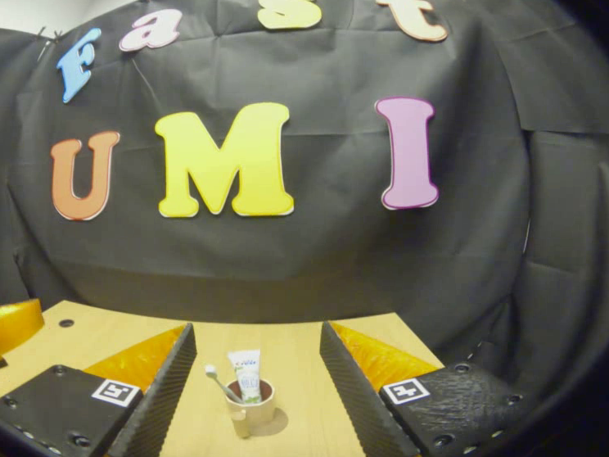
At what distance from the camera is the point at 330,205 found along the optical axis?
61.6 centimetres

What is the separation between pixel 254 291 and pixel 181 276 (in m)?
0.187

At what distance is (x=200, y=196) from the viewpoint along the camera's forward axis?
605 mm

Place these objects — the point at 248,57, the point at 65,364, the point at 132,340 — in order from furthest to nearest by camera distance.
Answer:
the point at 248,57, the point at 132,340, the point at 65,364

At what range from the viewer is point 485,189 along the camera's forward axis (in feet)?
2.013

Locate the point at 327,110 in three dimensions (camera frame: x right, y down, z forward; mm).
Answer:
(68, -326, 594)

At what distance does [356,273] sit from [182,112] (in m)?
0.653

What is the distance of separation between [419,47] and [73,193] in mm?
1159

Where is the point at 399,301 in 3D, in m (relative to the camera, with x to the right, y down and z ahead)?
(0.272, 0.231, 0.683)

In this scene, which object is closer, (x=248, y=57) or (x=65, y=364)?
(x=65, y=364)

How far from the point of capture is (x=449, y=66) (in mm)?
558

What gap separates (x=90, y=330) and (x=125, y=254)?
26.4 centimetres

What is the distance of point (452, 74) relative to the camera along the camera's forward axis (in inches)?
22.07

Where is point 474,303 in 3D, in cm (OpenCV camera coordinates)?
(54.0, 26.7, 67.0)

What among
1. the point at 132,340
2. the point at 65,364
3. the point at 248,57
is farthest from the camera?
the point at 248,57

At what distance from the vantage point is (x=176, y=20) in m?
0.510

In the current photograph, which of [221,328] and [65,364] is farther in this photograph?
[221,328]

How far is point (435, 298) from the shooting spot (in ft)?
2.216

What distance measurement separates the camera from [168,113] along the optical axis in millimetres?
566

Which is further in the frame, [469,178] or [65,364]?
[469,178]

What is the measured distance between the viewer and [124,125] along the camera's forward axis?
545mm

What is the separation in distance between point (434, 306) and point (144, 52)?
47.94 inches

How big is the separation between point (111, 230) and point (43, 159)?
414 mm
